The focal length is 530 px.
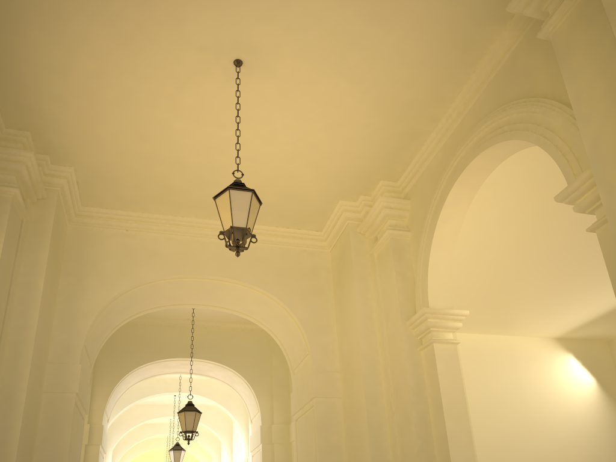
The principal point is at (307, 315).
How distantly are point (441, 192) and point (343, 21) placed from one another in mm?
2491

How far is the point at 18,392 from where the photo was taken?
255 inches

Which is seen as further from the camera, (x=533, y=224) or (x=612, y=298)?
(x=612, y=298)

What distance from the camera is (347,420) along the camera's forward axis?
27.3ft

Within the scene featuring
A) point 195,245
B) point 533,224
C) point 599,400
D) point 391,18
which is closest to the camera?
point 391,18

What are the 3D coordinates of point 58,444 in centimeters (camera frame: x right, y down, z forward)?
(-344, 179, 726)

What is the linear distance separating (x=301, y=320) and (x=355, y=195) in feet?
7.48

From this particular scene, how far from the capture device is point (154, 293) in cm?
911

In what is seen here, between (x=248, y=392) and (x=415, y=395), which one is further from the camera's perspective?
(x=248, y=392)

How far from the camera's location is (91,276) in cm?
831

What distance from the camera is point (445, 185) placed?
22.9 ft

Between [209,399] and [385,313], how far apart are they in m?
11.3

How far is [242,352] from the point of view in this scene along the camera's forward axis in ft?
43.5

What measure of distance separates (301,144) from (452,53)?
2.28 metres

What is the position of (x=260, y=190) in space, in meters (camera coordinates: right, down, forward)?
(-0.75, -1.97, 8.36)

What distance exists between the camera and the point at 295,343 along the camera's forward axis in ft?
31.2

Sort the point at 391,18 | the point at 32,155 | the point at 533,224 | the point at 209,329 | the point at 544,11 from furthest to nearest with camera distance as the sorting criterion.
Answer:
the point at 209,329 → the point at 533,224 → the point at 32,155 → the point at 391,18 → the point at 544,11

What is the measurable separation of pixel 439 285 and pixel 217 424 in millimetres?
15916

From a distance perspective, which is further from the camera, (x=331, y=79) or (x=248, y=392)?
(x=248, y=392)

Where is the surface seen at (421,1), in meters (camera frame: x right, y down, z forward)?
(1.19, -3.27, 5.49)

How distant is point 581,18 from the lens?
14.6 ft

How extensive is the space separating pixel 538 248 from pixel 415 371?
5309 mm

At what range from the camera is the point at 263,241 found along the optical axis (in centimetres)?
935
